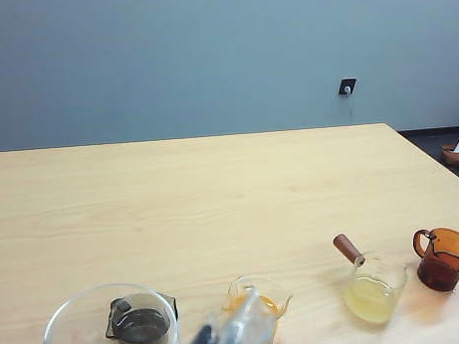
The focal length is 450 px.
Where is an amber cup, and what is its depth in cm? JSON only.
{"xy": [443, 259], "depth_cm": 56.0}
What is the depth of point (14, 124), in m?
1.757
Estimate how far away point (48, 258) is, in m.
0.530
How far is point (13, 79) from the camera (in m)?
1.665
